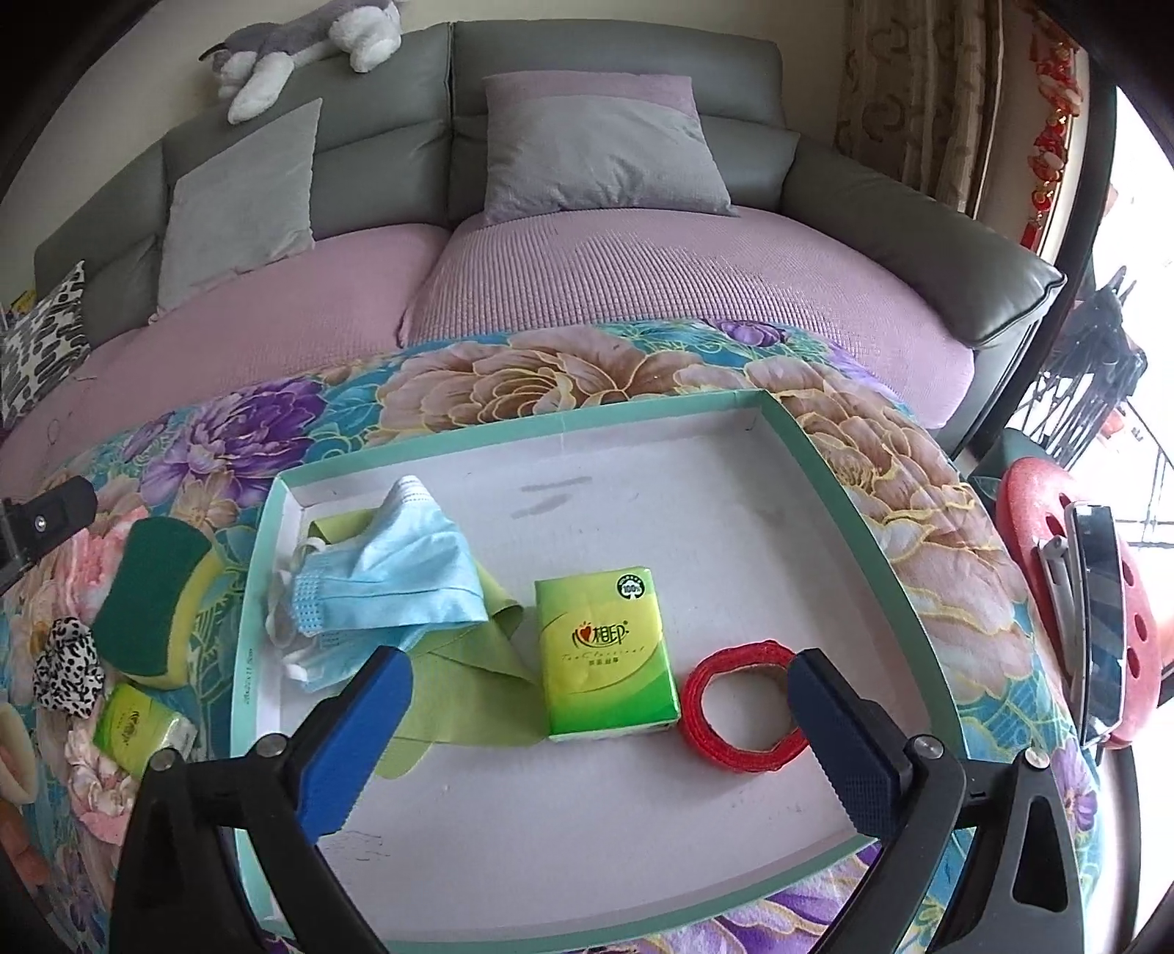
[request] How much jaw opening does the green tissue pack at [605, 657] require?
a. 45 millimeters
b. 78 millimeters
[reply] a. 45 millimeters
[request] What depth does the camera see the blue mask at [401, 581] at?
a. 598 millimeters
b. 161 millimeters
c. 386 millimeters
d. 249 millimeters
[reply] b. 161 millimeters
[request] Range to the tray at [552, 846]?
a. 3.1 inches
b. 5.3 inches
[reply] b. 5.3 inches
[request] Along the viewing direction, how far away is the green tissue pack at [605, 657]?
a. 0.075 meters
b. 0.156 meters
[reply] b. 0.156 meters
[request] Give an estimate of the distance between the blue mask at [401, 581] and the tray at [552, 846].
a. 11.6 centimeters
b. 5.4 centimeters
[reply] a. 11.6 centimeters
